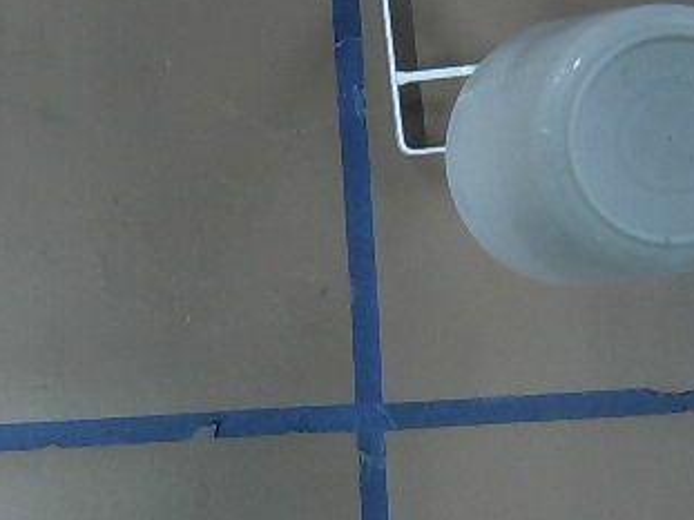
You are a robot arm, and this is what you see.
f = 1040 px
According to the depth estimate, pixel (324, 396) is 381 mm from the camera.
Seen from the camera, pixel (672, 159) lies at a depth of 218 mm.
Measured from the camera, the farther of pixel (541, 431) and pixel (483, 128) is pixel (541, 431).
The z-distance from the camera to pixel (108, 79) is 374 mm.
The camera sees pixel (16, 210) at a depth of 376 mm.
